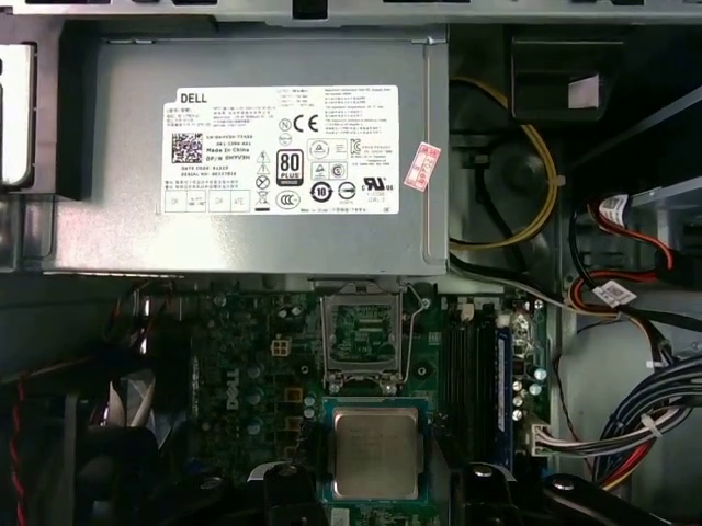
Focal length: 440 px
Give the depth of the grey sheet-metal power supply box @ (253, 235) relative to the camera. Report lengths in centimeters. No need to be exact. 14 centimeters
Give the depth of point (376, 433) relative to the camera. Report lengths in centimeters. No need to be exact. 15 centimeters
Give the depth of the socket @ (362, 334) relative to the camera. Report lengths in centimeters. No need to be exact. 28 centimeters
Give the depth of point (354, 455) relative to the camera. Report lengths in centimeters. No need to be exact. 15 centimeters
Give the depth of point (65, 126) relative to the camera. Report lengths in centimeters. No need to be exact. 13 centimeters
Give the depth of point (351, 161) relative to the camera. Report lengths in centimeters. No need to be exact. 14 centimeters
